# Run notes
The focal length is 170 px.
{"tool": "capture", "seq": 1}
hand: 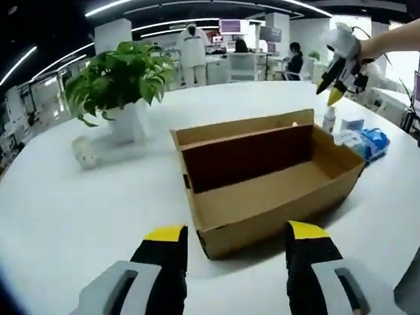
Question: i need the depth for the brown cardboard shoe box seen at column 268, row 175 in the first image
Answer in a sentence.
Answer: The distance between the lens and the brown cardboard shoe box seen at column 268, row 175 in the first image is 33.2 cm.

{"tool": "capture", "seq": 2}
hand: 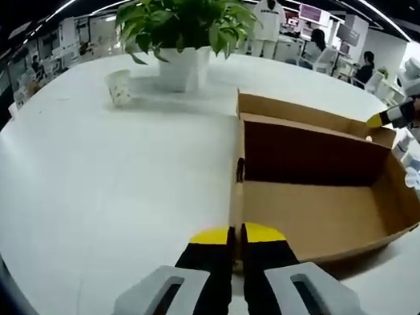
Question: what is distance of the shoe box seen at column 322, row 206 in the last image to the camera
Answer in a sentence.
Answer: Along the camera's viewing axis, the shoe box seen at column 322, row 206 in the last image is 19.7 cm out.

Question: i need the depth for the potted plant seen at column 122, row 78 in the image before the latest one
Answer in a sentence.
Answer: Seen from the camera, the potted plant seen at column 122, row 78 in the image before the latest one lies at a depth of 36.1 cm.

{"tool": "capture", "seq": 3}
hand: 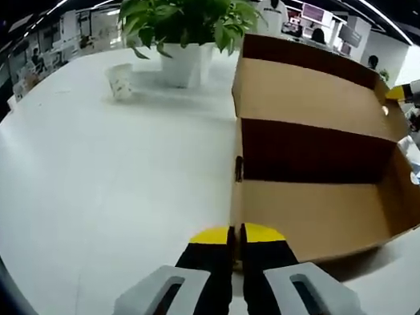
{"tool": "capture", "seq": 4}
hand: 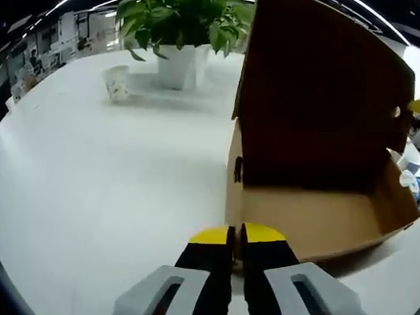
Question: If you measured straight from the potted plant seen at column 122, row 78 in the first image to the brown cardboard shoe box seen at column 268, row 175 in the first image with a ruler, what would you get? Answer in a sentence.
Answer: distance from the potted plant seen at column 122, row 78 in the first image to the brown cardboard shoe box seen at column 268, row 175 in the first image is roughly 42.3 cm

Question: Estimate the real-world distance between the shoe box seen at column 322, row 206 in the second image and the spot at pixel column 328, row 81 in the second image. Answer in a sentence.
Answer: The vector from the shoe box seen at column 322, row 206 in the second image to the spot at pixel column 328, row 81 in the second image has a length of 80.7 cm.

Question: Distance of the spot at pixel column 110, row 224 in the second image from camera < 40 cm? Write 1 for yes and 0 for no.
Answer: 1

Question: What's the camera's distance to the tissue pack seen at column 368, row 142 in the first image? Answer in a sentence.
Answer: The tissue pack seen at column 368, row 142 in the first image is at a depth of 29.6 cm.

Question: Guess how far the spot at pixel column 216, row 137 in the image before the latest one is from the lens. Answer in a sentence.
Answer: The distance from the camera to the spot at pixel column 216, row 137 in the image before the latest one is 30.2 cm.

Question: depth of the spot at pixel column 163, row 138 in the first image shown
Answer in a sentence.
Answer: The camera sees the spot at pixel column 163, row 138 in the first image shown at a depth of 50.1 cm.

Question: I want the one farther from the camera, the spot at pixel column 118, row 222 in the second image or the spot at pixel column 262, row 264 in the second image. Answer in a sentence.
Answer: For the spot at pixel column 118, row 222 in the second image versus the spot at pixel column 262, row 264 in the second image, the deeper object is the spot at pixel column 118, row 222 in the second image.

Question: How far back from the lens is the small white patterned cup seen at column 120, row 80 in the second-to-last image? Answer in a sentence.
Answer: The small white patterned cup seen at column 120, row 80 in the second-to-last image appears at a camera distance of 34.5 cm.

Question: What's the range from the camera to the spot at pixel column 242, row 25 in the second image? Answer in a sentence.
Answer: The scene depth at the spot at pixel column 242, row 25 in the second image is 35.1 cm.

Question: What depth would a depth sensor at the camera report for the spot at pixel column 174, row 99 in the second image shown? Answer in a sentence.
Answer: The camera is separated from the spot at pixel column 174, row 99 in the second image shown by 41.1 cm.

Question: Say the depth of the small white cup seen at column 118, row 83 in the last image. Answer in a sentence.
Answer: From where the picture was taken, the small white cup seen at column 118, row 83 in the last image is about 34.7 cm away.

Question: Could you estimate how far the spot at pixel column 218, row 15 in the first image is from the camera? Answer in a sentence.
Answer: Seen from the camera, the spot at pixel column 218, row 15 in the first image lies at a depth of 485.3 cm.

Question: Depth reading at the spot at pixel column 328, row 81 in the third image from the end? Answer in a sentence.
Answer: In camera coordinates, the spot at pixel column 328, row 81 in the third image from the end has a depth of 66.6 cm.

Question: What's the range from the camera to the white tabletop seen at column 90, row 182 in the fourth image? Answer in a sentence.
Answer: Along the camera's viewing axis, the white tabletop seen at column 90, row 182 in the fourth image is 22.3 cm out.

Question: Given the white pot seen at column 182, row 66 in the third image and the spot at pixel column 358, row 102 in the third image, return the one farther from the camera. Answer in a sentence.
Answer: In terms of distance to the camera, between the white pot seen at column 182, row 66 in the third image and the spot at pixel column 358, row 102 in the third image the larger belongs to the white pot seen at column 182, row 66 in the third image.

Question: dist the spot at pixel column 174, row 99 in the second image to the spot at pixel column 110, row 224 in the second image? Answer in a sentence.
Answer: A string stretched from the spot at pixel column 174, row 99 in the second image to the spot at pixel column 110, row 224 in the second image would measure 32.8 cm.

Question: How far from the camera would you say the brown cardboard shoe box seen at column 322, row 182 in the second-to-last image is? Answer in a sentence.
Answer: Measured from the camera, the brown cardboard shoe box seen at column 322, row 182 in the second-to-last image is 21.9 cm away.

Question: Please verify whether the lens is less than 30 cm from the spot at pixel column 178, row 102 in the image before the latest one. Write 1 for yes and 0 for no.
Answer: 0

